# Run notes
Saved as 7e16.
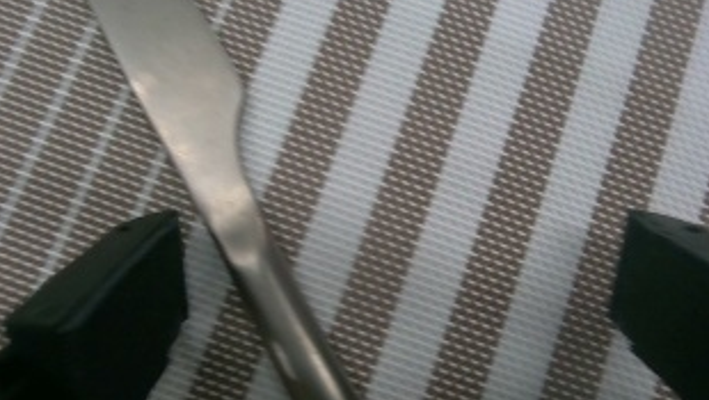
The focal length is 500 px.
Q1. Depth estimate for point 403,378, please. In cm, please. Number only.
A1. 10.1

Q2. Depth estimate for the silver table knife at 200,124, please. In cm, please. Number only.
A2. 10.6

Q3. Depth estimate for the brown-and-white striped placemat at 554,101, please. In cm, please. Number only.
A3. 11.0

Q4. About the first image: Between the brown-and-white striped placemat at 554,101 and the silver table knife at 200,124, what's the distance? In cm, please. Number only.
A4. 7.8

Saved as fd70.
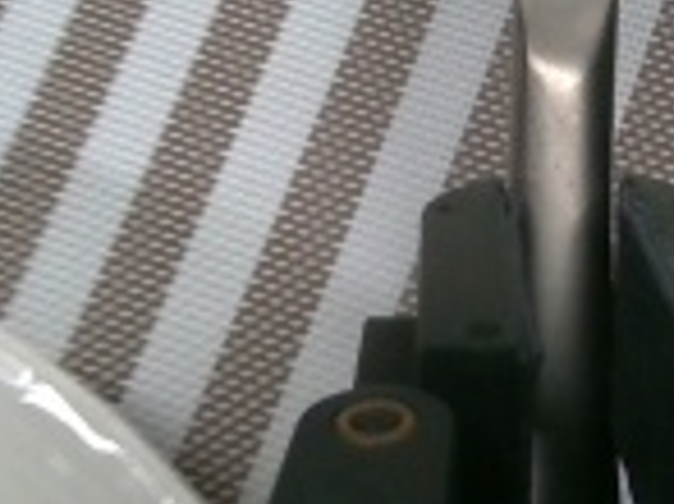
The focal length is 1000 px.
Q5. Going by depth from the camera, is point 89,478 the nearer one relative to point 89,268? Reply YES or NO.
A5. YES.

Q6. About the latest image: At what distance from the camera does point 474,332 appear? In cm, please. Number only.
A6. 7.7

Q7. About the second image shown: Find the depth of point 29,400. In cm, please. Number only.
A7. 12.2

